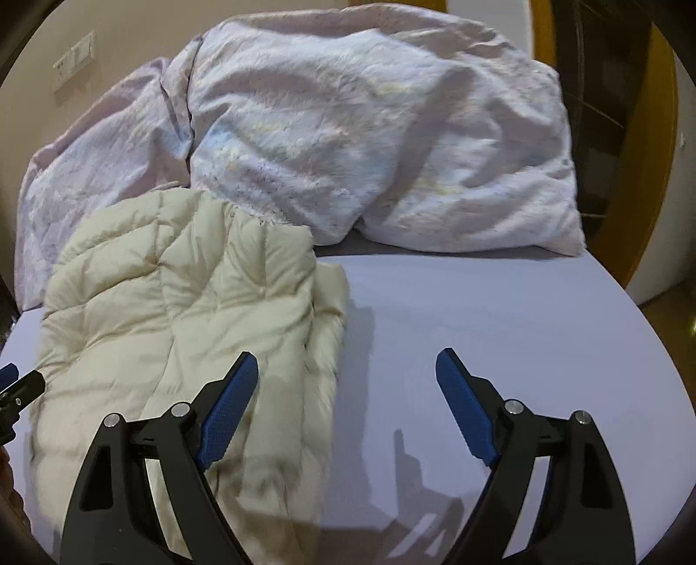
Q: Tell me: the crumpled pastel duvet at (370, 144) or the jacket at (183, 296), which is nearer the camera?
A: Closer: the jacket
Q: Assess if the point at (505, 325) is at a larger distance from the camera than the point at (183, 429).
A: yes
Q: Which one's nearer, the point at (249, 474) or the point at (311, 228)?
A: The point at (249, 474) sits closer.
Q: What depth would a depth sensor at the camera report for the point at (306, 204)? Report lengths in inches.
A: Estimated at 11.1 inches.
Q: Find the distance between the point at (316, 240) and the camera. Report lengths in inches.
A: Approximately 12.2 inches.
